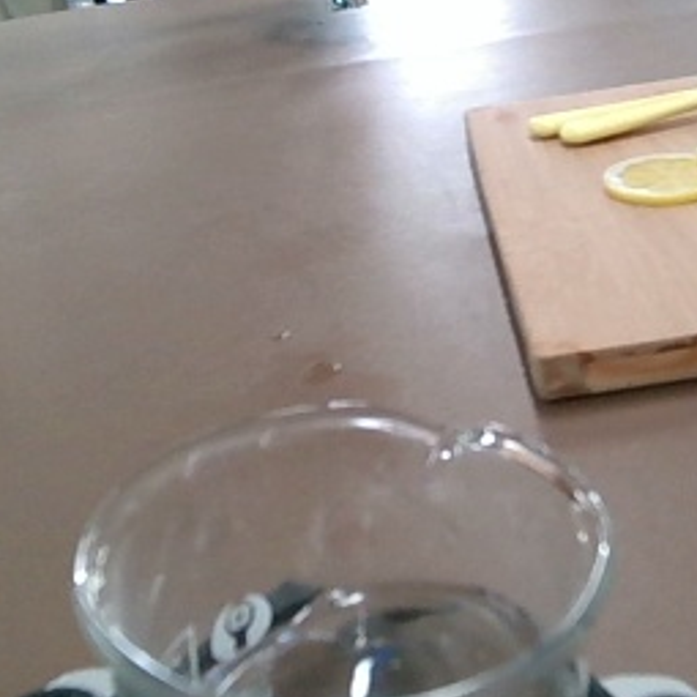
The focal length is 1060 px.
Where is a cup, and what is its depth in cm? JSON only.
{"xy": [337, 602], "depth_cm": 15.9}
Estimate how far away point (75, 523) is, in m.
0.321
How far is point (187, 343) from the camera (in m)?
0.431
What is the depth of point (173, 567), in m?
0.167
